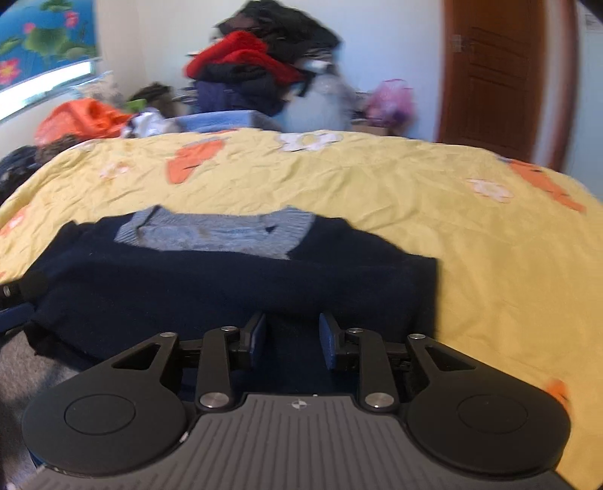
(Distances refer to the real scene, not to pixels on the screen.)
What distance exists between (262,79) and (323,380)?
5.093ft

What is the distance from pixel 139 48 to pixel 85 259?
2.959 m

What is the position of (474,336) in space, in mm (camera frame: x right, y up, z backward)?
(116, -55, -153)

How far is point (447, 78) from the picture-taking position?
59.25 inches

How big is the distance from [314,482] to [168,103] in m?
2.671

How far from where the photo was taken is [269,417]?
0.169ft

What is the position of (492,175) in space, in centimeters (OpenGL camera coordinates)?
(29.5, 11.7, -34.1)

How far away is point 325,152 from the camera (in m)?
0.393

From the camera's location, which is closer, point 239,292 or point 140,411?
point 140,411

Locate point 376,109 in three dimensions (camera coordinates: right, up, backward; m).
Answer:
(0.501, 0.920, -1.597)

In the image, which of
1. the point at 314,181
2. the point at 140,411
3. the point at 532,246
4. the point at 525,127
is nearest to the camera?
the point at 140,411

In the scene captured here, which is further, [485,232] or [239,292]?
[485,232]

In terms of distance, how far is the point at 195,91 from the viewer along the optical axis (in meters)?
1.355

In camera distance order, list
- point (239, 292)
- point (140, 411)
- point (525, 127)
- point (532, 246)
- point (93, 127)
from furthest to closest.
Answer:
1. point (525, 127)
2. point (93, 127)
3. point (532, 246)
4. point (239, 292)
5. point (140, 411)

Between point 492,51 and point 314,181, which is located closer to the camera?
point 314,181

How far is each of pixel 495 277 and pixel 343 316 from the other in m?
0.147

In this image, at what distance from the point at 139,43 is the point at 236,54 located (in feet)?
5.644

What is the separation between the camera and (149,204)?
1.057ft

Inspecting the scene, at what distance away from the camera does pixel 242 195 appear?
0.317 meters

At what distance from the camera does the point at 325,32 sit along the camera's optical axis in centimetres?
152.6

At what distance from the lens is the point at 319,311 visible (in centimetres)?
15.4

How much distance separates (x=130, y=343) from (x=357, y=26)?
2208mm

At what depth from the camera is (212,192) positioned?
32.7 cm
